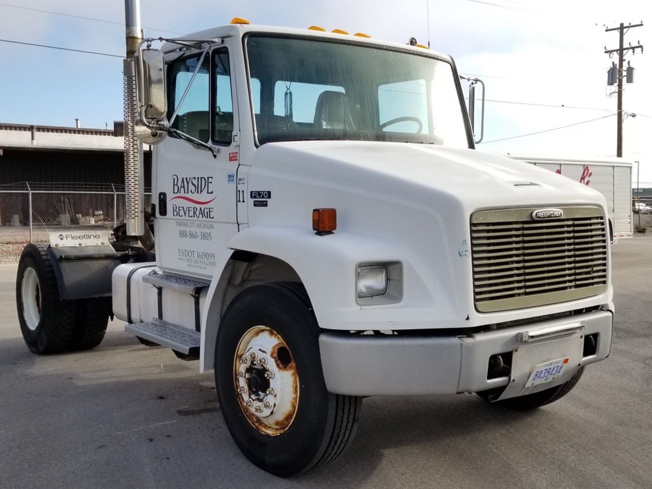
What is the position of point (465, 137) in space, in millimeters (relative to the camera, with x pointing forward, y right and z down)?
(5560, 1062, -819)

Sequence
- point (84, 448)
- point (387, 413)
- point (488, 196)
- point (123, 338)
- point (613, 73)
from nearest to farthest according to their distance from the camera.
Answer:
point (488, 196)
point (84, 448)
point (387, 413)
point (123, 338)
point (613, 73)

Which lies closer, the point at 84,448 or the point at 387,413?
the point at 84,448

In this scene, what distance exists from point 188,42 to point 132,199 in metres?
1.68

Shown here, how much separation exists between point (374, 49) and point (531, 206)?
1.90 metres

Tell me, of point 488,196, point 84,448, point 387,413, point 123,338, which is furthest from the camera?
point 123,338

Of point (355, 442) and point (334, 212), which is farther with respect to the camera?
point (355, 442)

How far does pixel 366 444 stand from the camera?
182 inches

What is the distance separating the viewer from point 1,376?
6285mm

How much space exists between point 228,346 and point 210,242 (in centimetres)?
101

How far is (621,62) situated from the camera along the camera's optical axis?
42.5 m

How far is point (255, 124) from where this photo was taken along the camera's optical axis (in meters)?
4.65

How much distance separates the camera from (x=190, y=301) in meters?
5.21

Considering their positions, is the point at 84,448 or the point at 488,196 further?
the point at 84,448

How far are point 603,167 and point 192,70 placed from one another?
23095 millimetres

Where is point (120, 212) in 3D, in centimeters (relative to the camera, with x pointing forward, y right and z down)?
(3056, -876, -138)

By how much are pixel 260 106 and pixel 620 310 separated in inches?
295

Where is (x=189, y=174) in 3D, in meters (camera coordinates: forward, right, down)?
(5.25, -0.99, -0.51)

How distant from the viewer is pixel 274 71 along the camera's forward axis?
4755 millimetres

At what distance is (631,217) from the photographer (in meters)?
26.8

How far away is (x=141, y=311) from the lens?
5937mm

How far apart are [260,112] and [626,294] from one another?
9126 mm

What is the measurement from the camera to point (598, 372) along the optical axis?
6.69 meters
